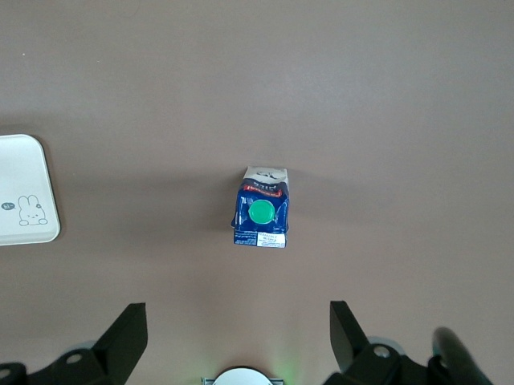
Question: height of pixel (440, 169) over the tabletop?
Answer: 0mm

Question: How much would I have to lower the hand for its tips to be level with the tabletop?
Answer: 452mm

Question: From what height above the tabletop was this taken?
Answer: 599mm

